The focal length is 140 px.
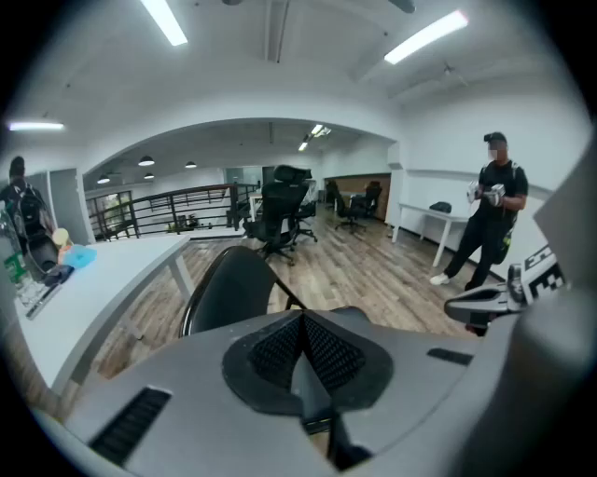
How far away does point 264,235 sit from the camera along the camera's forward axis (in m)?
1.434

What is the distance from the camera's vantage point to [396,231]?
2347mm

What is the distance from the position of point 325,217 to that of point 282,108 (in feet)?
9.915

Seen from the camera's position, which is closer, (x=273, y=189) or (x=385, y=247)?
(x=273, y=189)

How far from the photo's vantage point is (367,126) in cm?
234.1

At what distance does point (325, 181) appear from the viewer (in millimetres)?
5655

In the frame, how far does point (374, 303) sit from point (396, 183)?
10.658 feet

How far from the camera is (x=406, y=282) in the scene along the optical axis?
135.0cm

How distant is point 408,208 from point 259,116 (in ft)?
9.957

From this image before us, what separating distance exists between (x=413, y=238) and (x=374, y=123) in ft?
8.825

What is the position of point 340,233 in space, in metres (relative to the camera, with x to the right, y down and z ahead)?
(0.862, -0.122, 2.877)

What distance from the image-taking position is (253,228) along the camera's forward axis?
153.2 cm

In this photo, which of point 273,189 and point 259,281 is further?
point 273,189

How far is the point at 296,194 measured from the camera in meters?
1.351

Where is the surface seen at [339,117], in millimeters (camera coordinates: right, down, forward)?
(778, -2406, 2225)

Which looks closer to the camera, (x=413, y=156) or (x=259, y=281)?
(x=259, y=281)

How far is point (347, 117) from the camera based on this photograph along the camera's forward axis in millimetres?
2241

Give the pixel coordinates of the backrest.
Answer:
[229,289]
